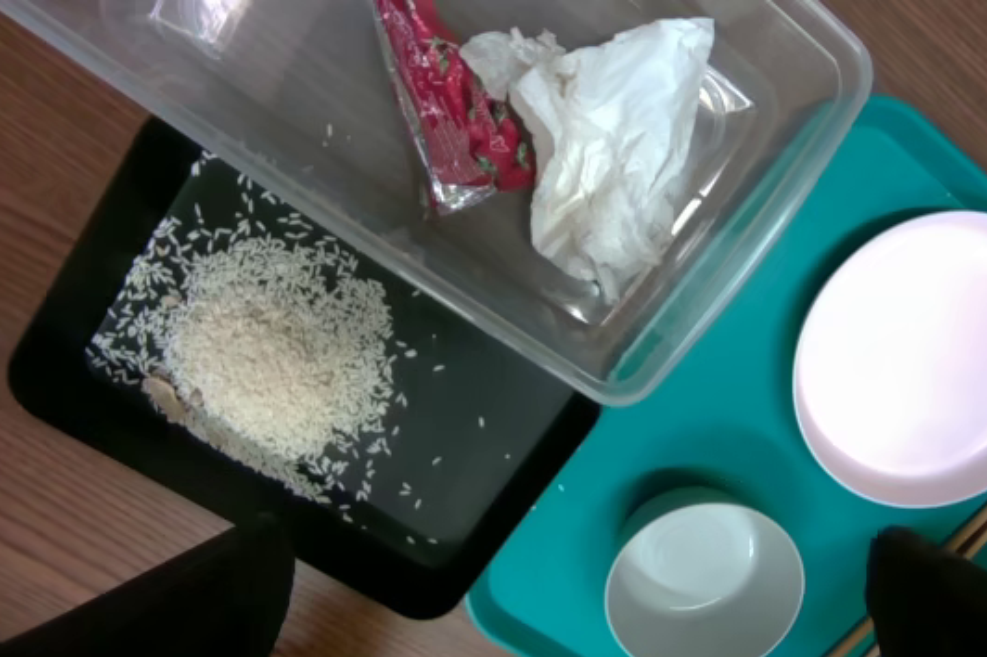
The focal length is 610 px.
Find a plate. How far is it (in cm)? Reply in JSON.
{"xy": [941, 346], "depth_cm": 38.3}
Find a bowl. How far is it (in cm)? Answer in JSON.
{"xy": [705, 574], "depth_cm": 40.7}
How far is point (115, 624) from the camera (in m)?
0.061
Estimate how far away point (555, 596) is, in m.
0.407
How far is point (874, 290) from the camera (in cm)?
37.0
